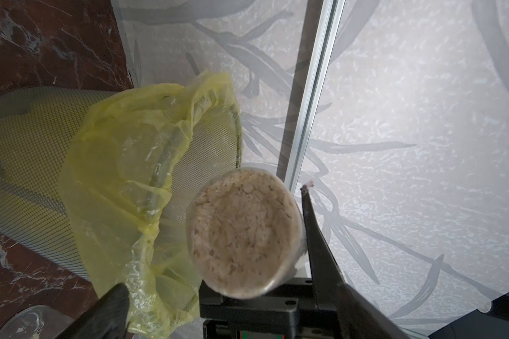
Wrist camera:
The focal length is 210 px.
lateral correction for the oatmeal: Right 0.5 cm
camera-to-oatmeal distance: 10.7 cm
